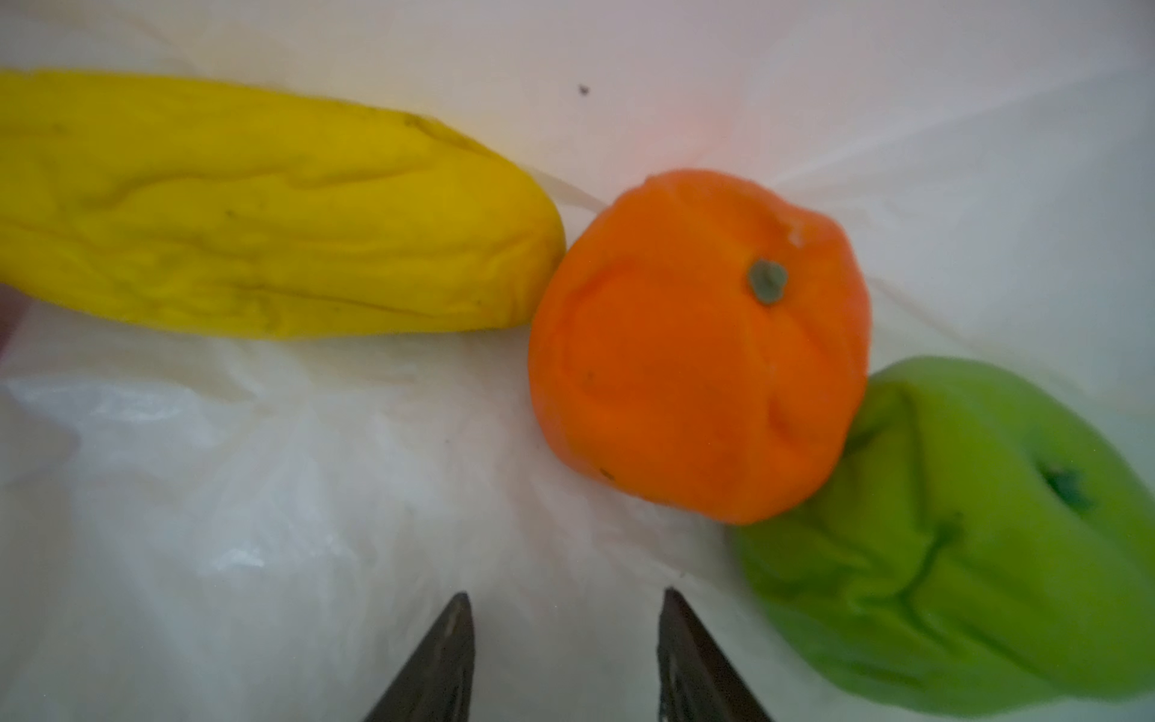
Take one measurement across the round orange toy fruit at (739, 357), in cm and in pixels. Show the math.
Physical span ≈ 7.1 cm
Opposite edges: (550, 281), (858, 405)
Span in the image = √((858 − 550)² + (405 − 281)²) = 332 px
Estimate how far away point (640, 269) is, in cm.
8.2
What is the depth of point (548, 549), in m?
0.11
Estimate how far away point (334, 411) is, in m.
0.10
